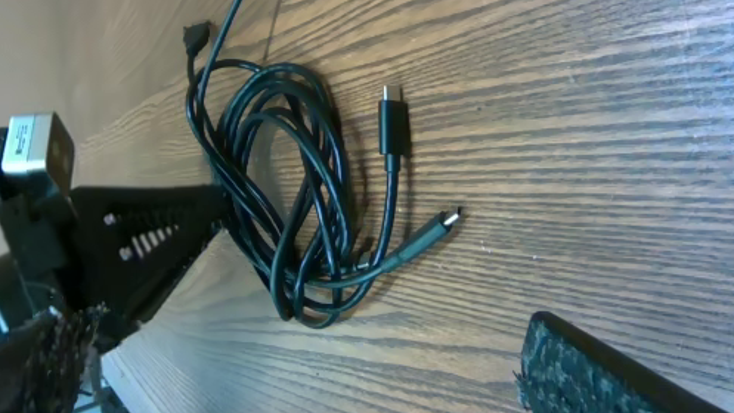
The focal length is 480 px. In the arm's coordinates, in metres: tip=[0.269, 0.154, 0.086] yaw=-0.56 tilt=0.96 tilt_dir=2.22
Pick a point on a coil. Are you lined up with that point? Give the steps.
Coil: at (285, 176)
Where the gripper would land if lowered vertically: (558, 243)
Gap right in the image ≈ -0.163 m
Gap up in the image ≈ -0.001 m
Image right, in the arm's axes = (cos(yaw), sin(yaw)) = (cos(-0.56), sin(-0.56)) = (0.847, -0.531)
Image up, in the arm's axes = (-sin(yaw), cos(yaw)) = (0.531, 0.847)
Move = gap right × image right + gap up × image up = -0.163 × (0.847, -0.531) + (-0.001) × (0.531, 0.847) = (-0.139, 0.086) m
Target = tip + move = (0.269, 0.154) + (-0.139, 0.086) = (0.130, 0.240) m
Distance to move = √((-0.139)² + 0.086²) = 0.163 m
Lined up (within 0.02 m)? 0.163 ≥ 0.02, so no
